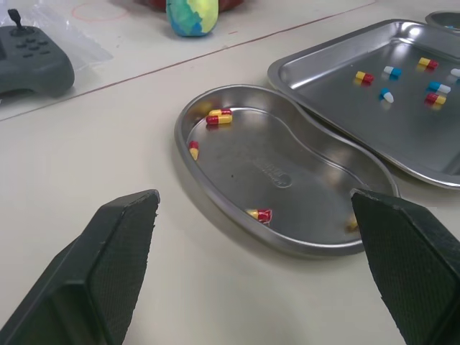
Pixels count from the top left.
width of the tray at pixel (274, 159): 14.8 cm
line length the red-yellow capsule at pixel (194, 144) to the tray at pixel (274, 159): 6.4 cm
